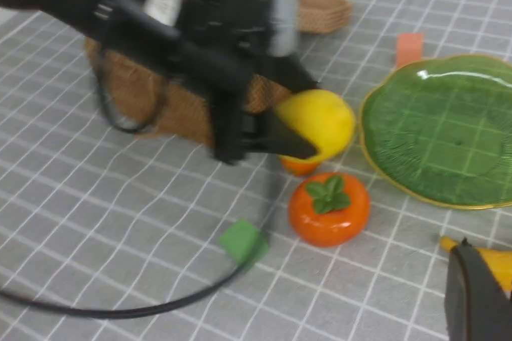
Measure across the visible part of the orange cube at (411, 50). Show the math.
Physical size ≈ 3.6 cm
Opposite edges: (396, 50), (422, 51)
Size in pixels = √((422 - 396)² + (51 - 50)²) = 26 px
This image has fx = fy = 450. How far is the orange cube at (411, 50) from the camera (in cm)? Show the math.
Depth = focal length · physical size / size in pixels = 450 · 3.6 / 26 = 62.3 cm
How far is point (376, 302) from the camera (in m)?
0.450
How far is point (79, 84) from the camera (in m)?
0.744
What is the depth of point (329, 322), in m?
0.444
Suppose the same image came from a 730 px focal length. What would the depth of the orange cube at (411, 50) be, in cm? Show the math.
Depth = focal length · physical size / size in pixels = 730 · 3.6 / 26 = 101.1 cm
